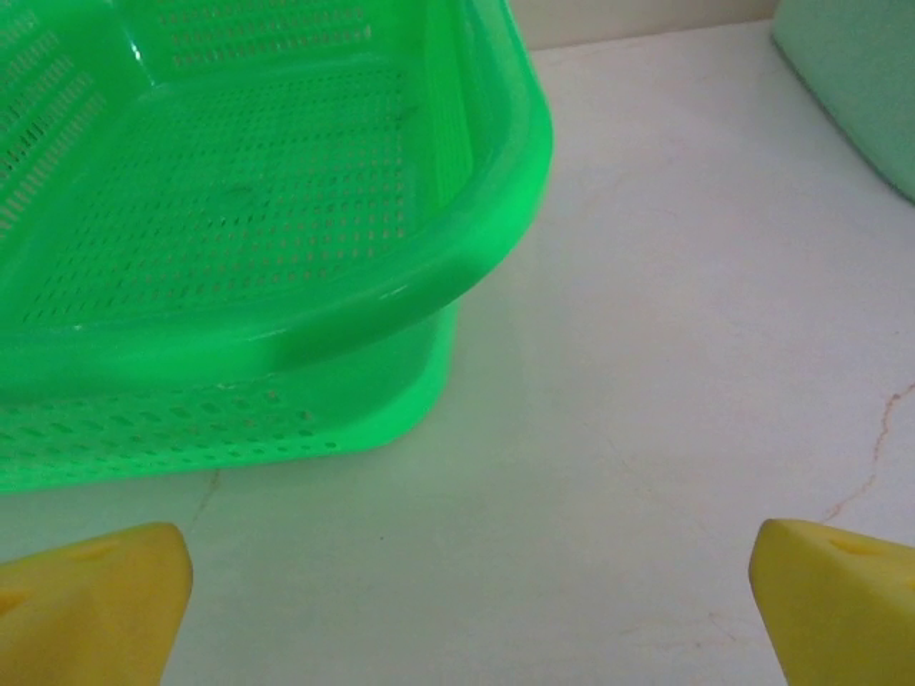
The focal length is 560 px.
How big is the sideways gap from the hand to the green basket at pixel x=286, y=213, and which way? About 8.5 centimeters to the left, I think.
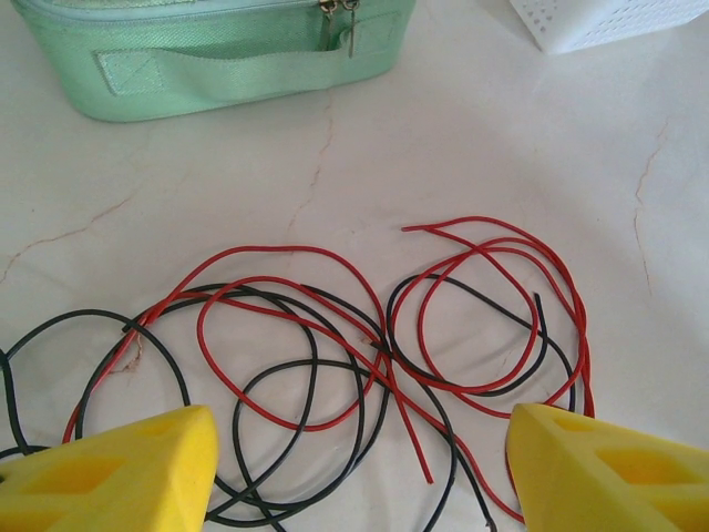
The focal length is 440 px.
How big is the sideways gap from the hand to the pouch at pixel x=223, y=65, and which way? About 8.2 centimeters to the left, I think.
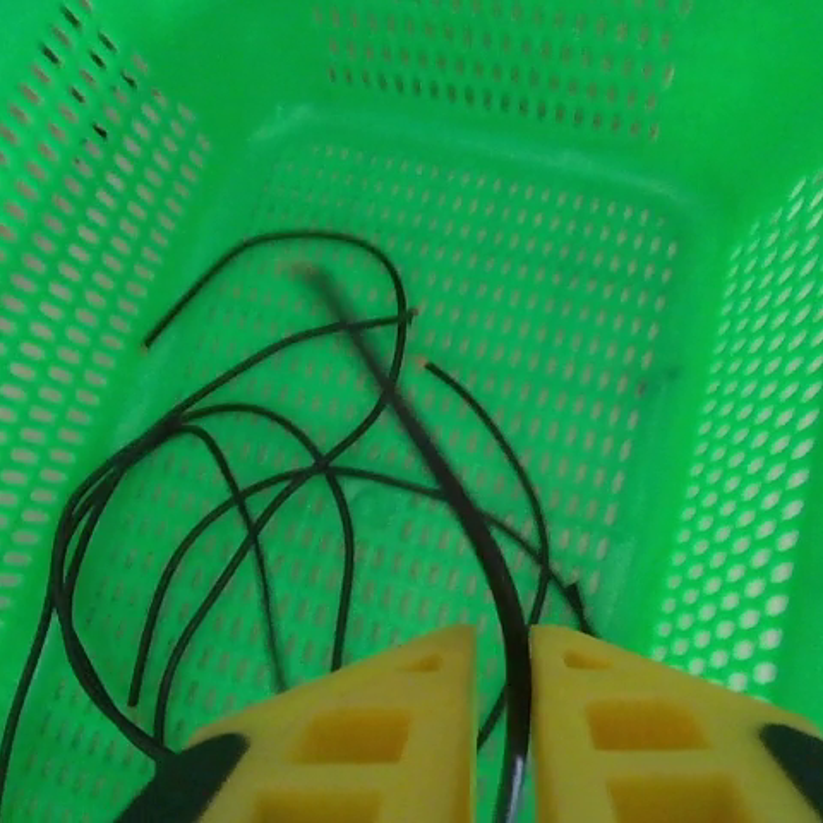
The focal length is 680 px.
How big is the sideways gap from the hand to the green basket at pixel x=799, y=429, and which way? About 7.1 centimeters to the right, I think.
